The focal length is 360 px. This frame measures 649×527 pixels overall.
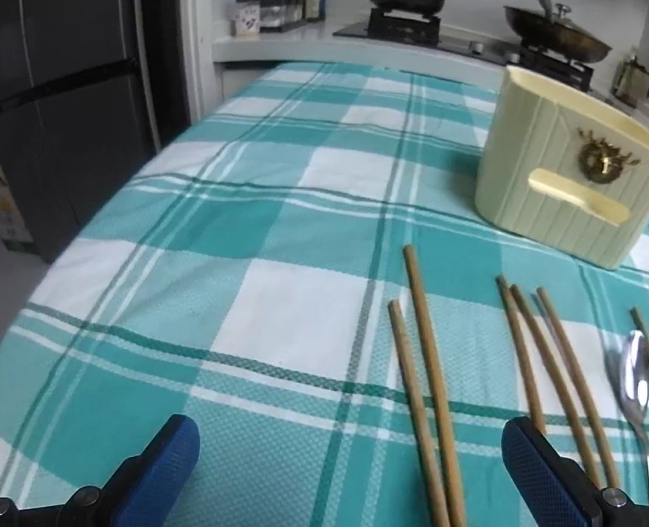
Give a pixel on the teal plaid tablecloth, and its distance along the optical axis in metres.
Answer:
(234, 291), 0.221 metres

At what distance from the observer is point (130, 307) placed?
210mm

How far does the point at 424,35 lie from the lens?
0.775m

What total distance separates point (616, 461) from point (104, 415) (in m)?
0.289

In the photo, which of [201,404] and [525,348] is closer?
[201,404]

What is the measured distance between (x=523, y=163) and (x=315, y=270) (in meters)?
0.176

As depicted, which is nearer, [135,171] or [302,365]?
[302,365]

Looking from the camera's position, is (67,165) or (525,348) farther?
(67,165)

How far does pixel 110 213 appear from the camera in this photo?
0.285m

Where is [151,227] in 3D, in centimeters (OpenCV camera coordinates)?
(-13.9, -3.3, 26.9)

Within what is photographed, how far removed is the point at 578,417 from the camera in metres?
0.155

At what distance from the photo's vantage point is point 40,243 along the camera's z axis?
118.1 centimetres

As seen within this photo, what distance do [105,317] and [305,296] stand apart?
13.2 cm

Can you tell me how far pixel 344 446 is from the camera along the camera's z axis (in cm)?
15.2

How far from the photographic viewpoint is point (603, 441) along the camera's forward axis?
14.0 cm

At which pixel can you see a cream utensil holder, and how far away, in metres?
[569,174], 0.225 metres

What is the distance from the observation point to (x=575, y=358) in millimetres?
181

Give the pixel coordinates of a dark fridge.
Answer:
(52,74)

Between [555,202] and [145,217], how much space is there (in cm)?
33.3

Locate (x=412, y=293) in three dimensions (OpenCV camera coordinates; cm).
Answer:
(5.5, 1.8, 22.2)
